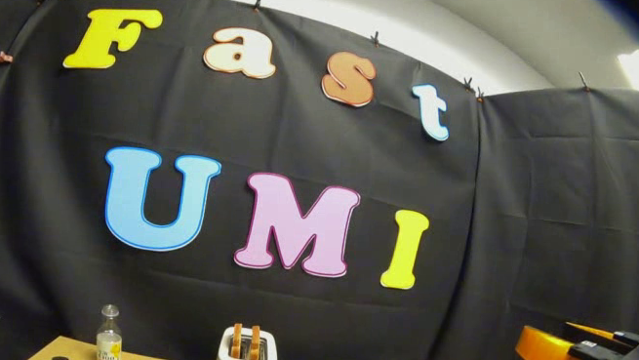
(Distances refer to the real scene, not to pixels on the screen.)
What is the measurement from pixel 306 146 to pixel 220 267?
489mm

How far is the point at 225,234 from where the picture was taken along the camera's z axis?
2.722ft

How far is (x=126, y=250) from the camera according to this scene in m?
0.714

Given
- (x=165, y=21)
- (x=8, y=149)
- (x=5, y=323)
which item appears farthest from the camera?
(x=165, y=21)

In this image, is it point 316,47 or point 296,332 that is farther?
point 316,47

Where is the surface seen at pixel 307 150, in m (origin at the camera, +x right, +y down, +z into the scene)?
(-0.033, -0.103, 0.971)

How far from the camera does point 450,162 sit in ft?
3.836

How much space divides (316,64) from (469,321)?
1194 millimetres

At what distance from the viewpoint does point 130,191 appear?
756mm

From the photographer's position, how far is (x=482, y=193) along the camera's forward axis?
1.159 metres

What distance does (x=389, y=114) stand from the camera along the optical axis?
1.116 meters

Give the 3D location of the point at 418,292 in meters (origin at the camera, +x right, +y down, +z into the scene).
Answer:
(0.375, 0.424, 1.016)

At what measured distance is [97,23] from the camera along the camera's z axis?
807 millimetres

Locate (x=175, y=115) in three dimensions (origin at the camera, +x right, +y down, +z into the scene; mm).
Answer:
(-415, -235, 850)

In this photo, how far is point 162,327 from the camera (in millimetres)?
699

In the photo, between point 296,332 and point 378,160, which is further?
point 378,160

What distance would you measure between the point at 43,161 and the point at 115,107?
0.965ft

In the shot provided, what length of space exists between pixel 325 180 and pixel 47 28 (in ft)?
4.061

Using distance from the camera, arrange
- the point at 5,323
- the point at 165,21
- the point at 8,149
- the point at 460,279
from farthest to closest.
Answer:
the point at 460,279 → the point at 165,21 → the point at 8,149 → the point at 5,323

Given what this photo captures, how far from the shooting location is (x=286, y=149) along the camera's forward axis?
94.7cm

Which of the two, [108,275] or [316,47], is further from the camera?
[316,47]

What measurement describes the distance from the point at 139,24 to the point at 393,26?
106.2 centimetres

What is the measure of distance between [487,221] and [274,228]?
0.852 meters
